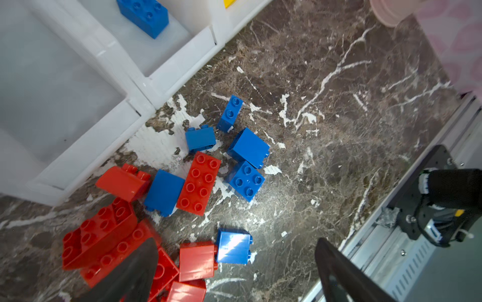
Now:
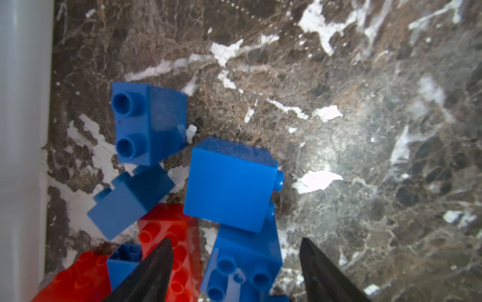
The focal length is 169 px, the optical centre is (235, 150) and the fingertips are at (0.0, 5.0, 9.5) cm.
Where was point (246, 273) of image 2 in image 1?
[254, 177]
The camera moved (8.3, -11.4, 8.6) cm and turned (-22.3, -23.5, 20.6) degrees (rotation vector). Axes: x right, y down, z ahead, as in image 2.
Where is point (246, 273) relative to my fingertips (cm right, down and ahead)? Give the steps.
Match in image 1: (254, 177)
Lens distortion: small
With the camera's turn undone = (254, 177) rotated by (22.3, 23.5, -20.6) degrees = (330, 85)
Disparity in y = 85 - 273 = -188 px
Pixels from centre = 85 - 150 = -65 px
Depth = (focal length · move down - pixels from centre · move ahead) / disparity = (169 · (-11.4) - (-65) · 8.6) / (-188) = (-1926.6 - (-559)) / (-188) = -1367.6 / (-188) = 7.3 cm
Right of the camera ≈ 0.5 cm
Down from the camera ≈ 5.0 cm
Offset = (right, down, depth) - fingertips = (0.5, 5.0, 7.3) - (0.0, 5.0, 9.5) = (0.5, 0.0, -2.2) cm
Would closing now pinch that exact spot? maybe
